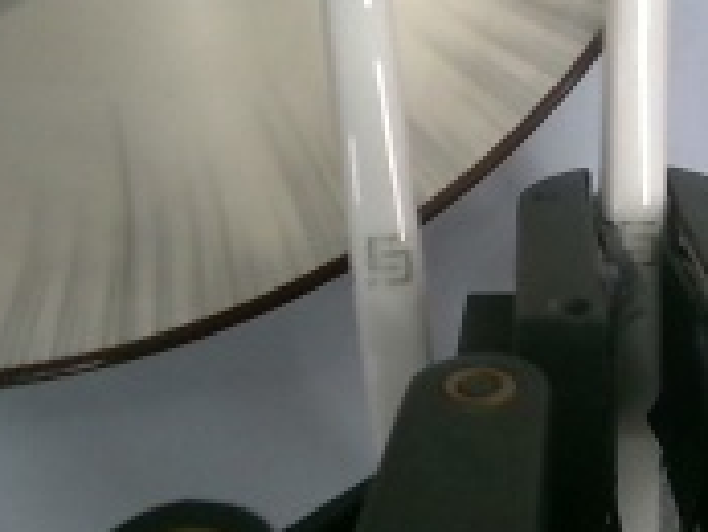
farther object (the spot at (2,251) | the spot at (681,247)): The spot at (2,251).
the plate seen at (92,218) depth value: 4.5 inches.
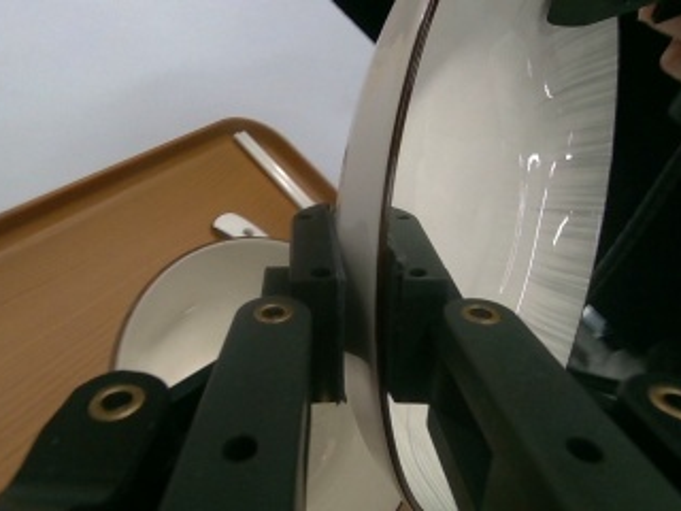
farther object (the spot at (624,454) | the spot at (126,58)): The spot at (126,58).
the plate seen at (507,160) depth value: 7.7 inches.
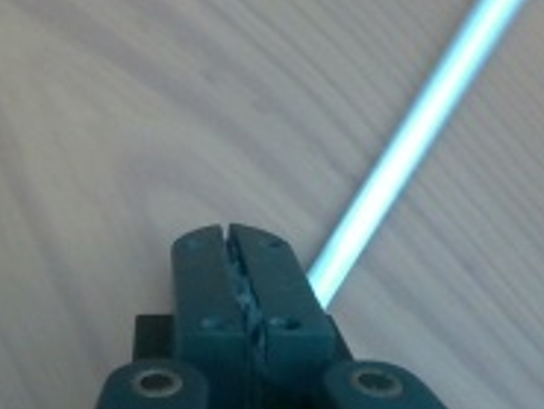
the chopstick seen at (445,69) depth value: 5.1 inches.
